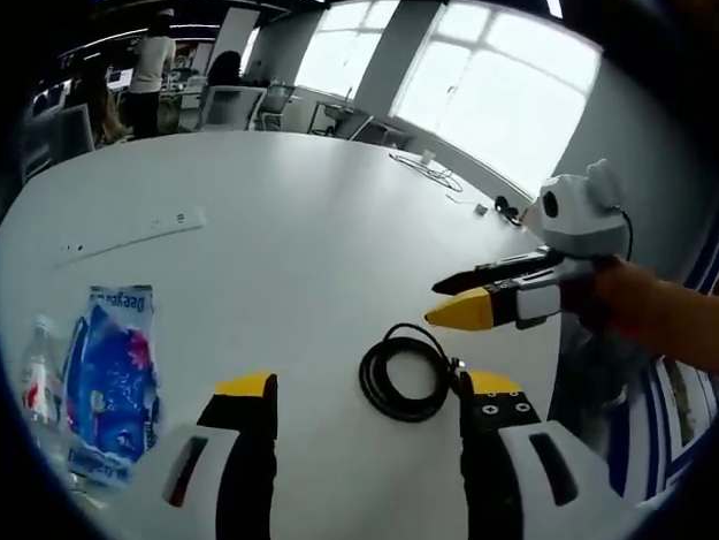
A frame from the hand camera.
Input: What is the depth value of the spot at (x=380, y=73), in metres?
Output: 2.161
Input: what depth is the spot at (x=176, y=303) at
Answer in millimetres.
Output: 220
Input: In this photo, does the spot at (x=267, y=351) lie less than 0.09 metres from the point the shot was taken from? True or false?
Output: False.
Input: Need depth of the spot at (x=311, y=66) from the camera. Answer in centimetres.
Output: 292.8
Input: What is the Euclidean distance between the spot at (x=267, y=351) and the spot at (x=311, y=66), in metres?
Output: 4.456
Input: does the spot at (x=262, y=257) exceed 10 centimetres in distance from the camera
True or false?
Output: True.
